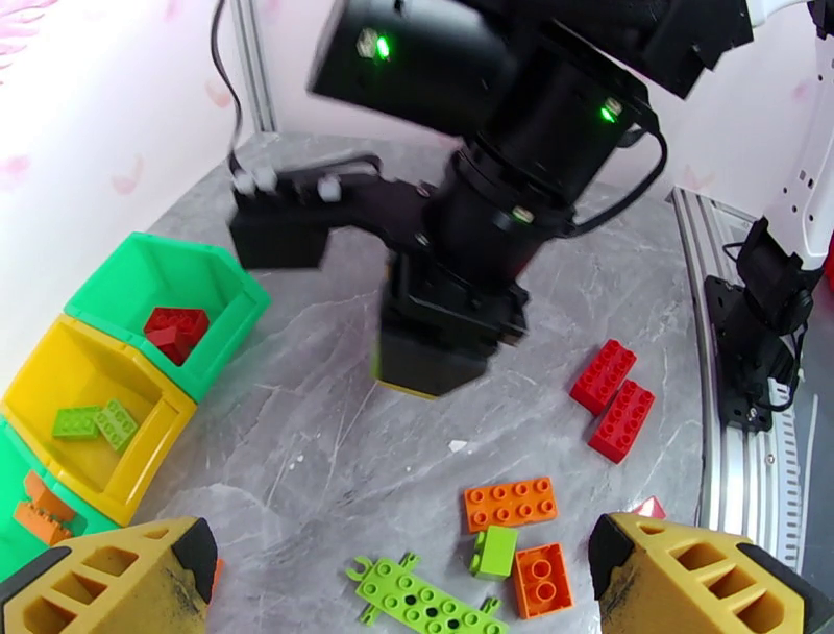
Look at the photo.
If the image centre were the origin and the x-axis pointed left, would the yellow bin at column 79, row 366's x value be positive or negative?
positive
Seen from the wrist camera, if a straight sideways move brings the gripper against the orange brick at column 519, row 503, which side of the orange brick at column 519, row 503, right or left, stays untouched?
right
